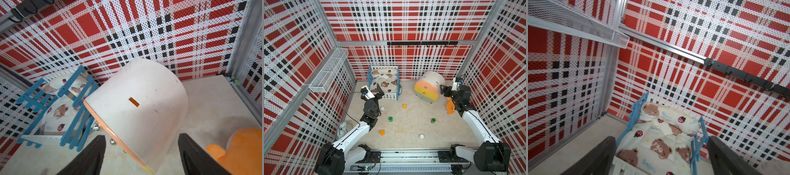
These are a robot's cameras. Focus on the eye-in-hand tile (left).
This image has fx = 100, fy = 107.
Relative to the end effector, the toy at (249, 148) falls on the right.
Counting only the direction the gripper points, the toy at (249, 148) is ahead of the jaw tips by seven centimetres.
In my own camera frame, to point at the toy at (249, 148) I have to go down.
